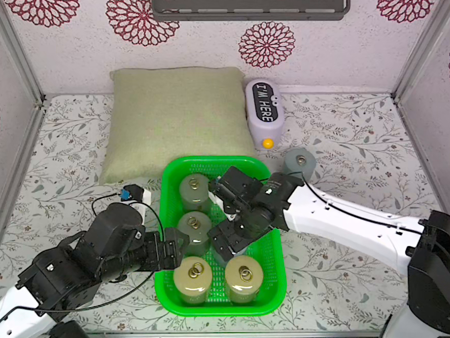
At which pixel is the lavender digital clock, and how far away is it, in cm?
(264, 101), 108.1 cm
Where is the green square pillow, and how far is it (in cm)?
(195, 112), 101.9 cm
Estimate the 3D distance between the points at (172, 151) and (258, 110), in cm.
27.3
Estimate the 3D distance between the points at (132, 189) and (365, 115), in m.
0.83
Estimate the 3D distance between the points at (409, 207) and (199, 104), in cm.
61.0
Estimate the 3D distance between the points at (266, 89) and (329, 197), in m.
0.60
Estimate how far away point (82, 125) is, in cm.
117.3
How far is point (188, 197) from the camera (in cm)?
92.3
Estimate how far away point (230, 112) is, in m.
1.04
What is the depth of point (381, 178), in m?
1.04
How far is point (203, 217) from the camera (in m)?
0.87
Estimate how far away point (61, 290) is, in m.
0.49
